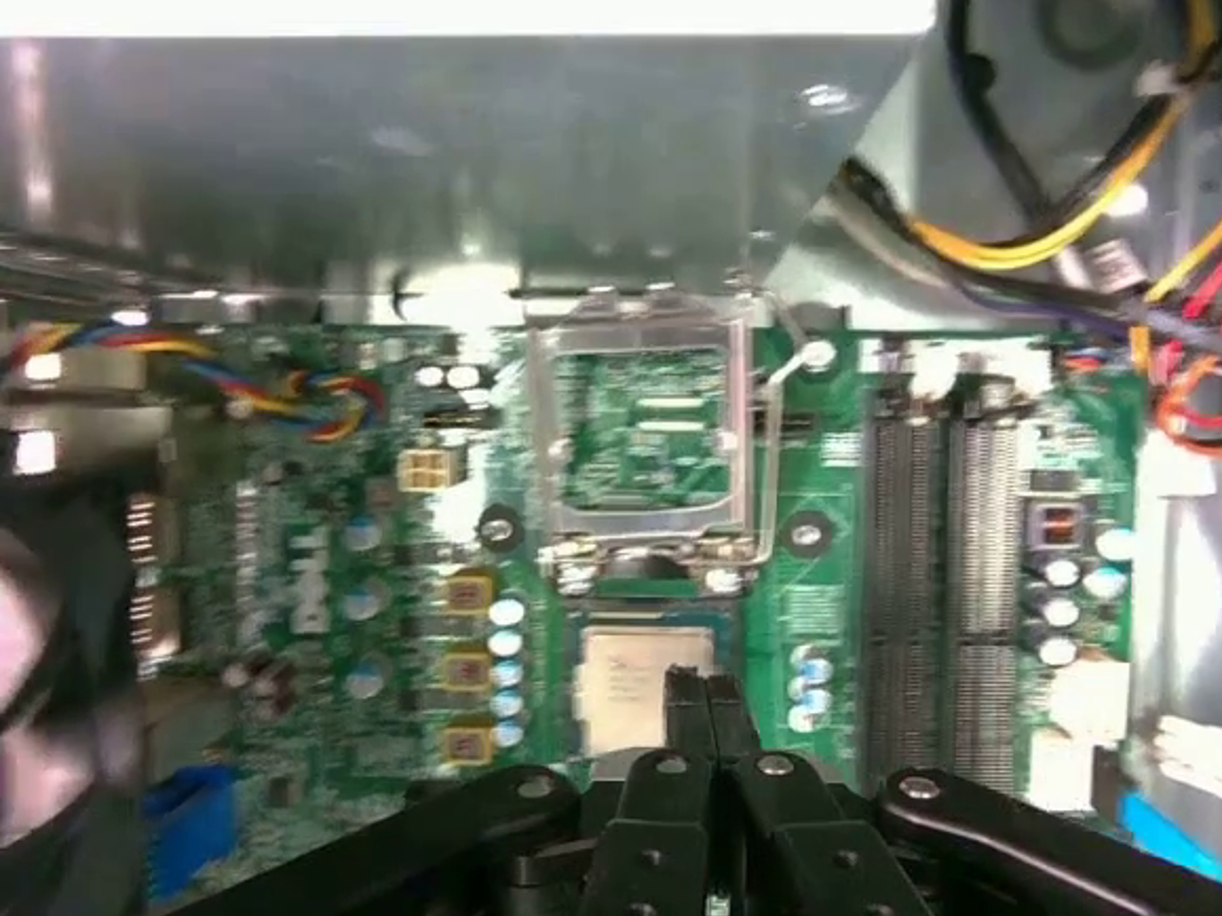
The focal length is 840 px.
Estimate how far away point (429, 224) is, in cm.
12.8
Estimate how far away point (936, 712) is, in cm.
20.0
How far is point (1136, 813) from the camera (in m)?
0.179
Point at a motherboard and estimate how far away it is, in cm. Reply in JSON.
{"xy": [866, 522], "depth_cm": 19.9}
